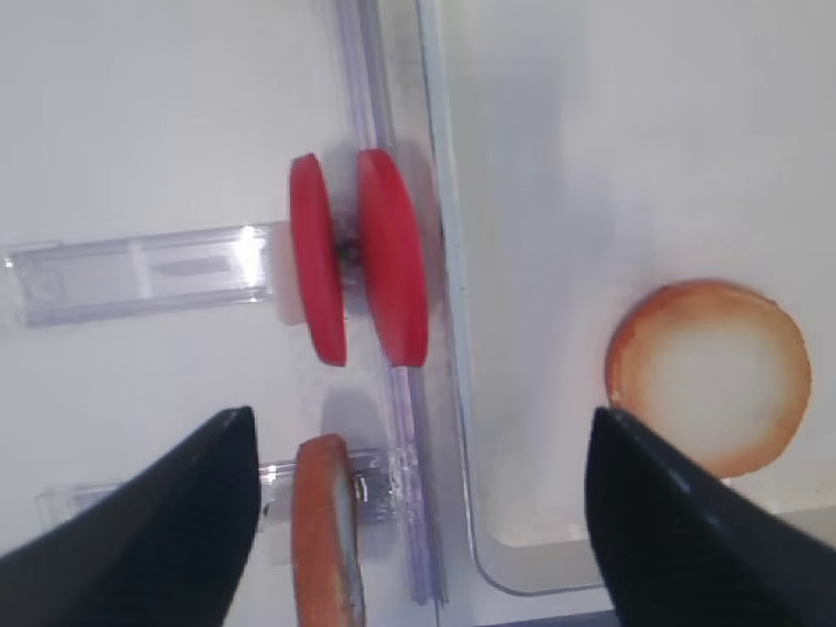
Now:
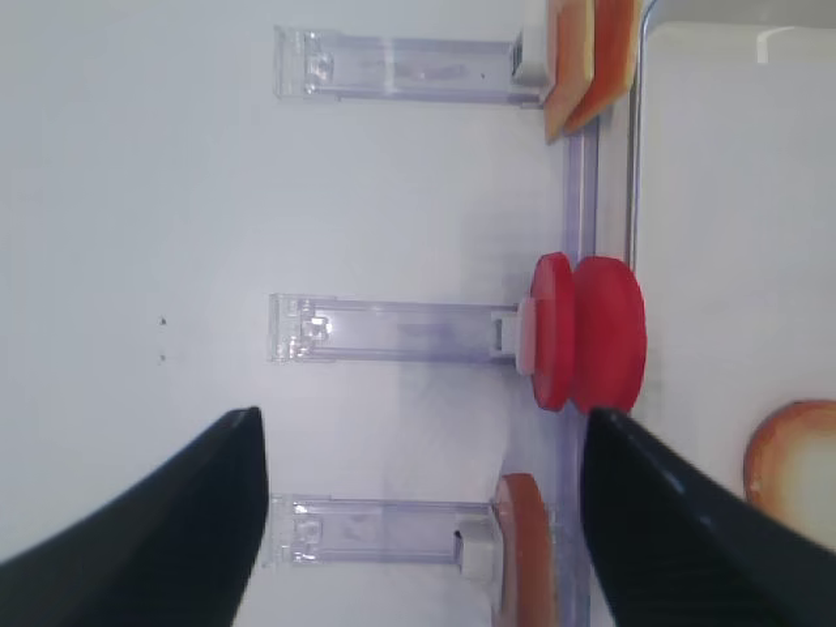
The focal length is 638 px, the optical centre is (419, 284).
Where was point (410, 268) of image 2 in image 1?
[153, 188]
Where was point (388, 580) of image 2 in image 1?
hidden
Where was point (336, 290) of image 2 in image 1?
[57, 231]
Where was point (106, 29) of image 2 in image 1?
out of view
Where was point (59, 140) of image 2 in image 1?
out of view
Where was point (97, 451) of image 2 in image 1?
out of view
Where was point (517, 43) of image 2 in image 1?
out of view
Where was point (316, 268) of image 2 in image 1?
[23, 205]
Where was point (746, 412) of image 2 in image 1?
[603, 309]
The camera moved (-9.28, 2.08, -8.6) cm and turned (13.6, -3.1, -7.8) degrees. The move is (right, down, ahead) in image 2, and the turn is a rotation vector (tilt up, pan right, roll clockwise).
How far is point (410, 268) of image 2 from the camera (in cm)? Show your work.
Match in image 1: (153, 188)
Lens distortion: small
Corrected for the turn = (153, 188) rotated by (-13.6, 3.1, 7.8) degrees = (201, 309)
Disparity in x = 201 - 410 = -209 px
Pixels from centre = 201 - 419 = -218 px
Depth = (focal length * move right - pixels from centre * move ahead) / disparity = (638 * (-9.28) - (-218) * (-8.6)) / (-209) = (-5920.64 - 1874.8) / (-209) = -7795.44 / (-209) = 37.3 cm
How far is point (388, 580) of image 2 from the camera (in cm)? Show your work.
Match in image 1: hidden, so can't triangulate
Depth by eye ~ 36.9 cm
